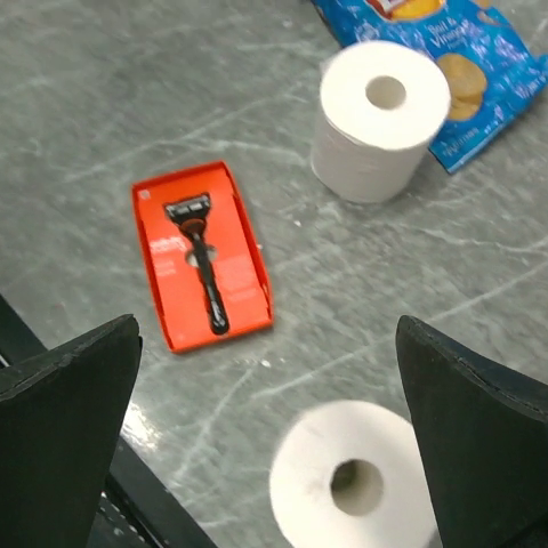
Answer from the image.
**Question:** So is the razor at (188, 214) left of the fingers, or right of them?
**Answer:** left

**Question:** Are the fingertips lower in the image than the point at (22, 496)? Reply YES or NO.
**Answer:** NO.

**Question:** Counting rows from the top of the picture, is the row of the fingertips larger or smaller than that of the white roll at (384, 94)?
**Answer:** Larger.

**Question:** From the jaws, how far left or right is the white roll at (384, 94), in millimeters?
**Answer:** 92 to the right

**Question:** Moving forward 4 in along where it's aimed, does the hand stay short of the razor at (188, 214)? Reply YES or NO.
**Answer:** YES.

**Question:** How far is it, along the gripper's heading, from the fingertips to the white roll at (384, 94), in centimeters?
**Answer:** 29.2

